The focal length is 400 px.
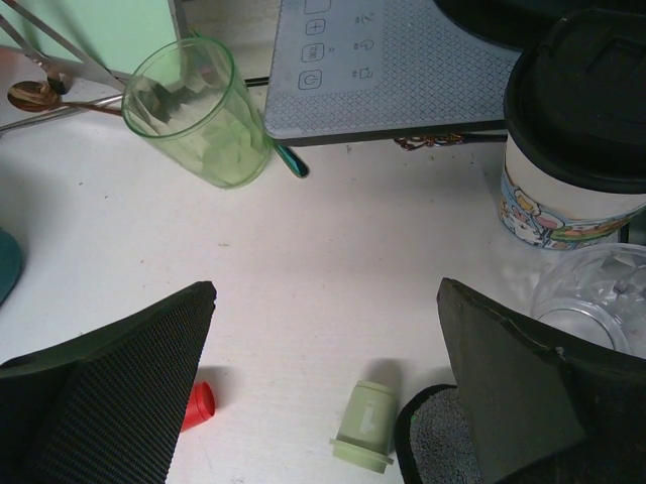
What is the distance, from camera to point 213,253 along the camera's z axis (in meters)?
0.310

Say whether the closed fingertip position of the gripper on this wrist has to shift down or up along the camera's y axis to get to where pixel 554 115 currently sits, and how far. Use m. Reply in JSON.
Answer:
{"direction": "up", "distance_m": 0.068}

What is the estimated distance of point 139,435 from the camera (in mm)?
95

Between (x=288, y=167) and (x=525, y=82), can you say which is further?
(x=288, y=167)

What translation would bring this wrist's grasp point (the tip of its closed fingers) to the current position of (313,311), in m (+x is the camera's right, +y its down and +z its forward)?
(-0.003, 0.028, 0.125)

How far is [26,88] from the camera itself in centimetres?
41.6

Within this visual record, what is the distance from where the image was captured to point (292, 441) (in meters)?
0.247

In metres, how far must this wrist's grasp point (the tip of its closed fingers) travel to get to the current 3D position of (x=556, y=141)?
0.114

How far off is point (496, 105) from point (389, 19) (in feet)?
0.355

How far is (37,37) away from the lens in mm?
363

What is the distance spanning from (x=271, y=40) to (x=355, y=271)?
249 millimetres

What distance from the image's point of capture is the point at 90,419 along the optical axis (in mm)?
75

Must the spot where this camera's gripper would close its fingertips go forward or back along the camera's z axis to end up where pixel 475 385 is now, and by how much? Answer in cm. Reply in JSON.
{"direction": "back", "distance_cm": 3.8}

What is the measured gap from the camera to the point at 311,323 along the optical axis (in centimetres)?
27.1

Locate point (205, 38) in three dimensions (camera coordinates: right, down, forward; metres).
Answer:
(-0.082, -0.140, 0.267)

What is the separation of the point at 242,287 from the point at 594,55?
242mm

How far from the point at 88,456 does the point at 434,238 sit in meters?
0.234

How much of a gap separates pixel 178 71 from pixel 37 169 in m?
0.218

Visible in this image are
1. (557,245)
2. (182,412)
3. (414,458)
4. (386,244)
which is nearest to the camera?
(182,412)

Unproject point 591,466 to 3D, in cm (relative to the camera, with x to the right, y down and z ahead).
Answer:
(4.5, 3.7, 6.6)

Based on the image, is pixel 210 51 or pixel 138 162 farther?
pixel 138 162

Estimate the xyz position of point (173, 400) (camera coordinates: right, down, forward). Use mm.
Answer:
(-44, 45, 114)

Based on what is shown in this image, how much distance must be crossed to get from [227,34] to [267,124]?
0.606 ft

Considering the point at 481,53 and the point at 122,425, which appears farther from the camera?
the point at 481,53

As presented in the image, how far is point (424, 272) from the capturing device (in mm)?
265

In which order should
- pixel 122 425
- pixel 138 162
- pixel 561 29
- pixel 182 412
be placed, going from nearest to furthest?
pixel 122 425 < pixel 182 412 < pixel 561 29 < pixel 138 162

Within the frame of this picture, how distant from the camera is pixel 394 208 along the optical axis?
0.287 metres
